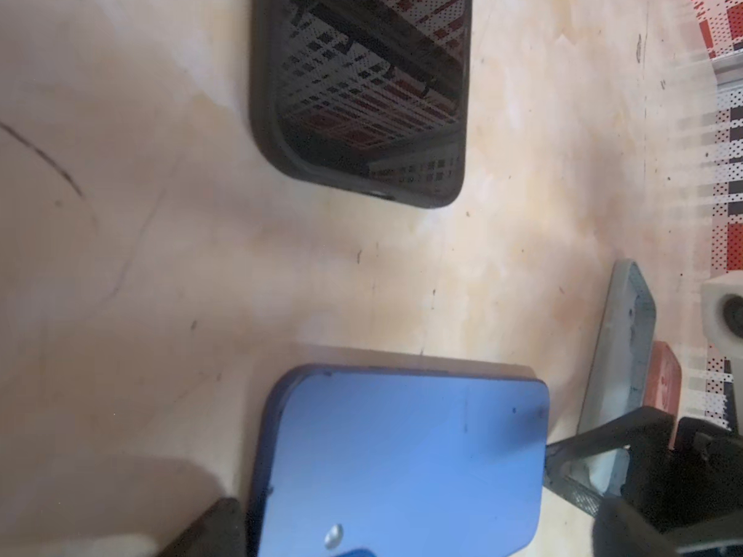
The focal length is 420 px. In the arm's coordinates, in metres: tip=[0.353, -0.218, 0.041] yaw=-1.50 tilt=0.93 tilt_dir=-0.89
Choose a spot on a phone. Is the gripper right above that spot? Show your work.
Phone: at (395, 489)
Going straight down, the gripper lands at: (341, 490)
Gap right in the picture: about 0.021 m
Gap up in the picture: about -0.006 m
Picture right, in the arm's axes = (cos(yaw), sin(yaw)) = (cos(-1.50), sin(-1.50)) = (0.071, -0.997)
Picture up, in the arm's axes = (-sin(yaw), cos(yaw)) = (0.997, 0.071)
Move = gap right * picture right + gap up * picture up = 0.021 * (0.071, -0.997) + (-0.006) * (0.997, 0.071) = (-0.004, -0.021) m
Goal = tip + move = (0.353, -0.218) + (-0.004, -0.021) = (0.349, -0.239) m
Length of the move = sqrt((-0.004)^2 + (-0.021)^2) = 0.021 m
Lined up (within 0.02 m)? 0.021 >= 0.02, so no
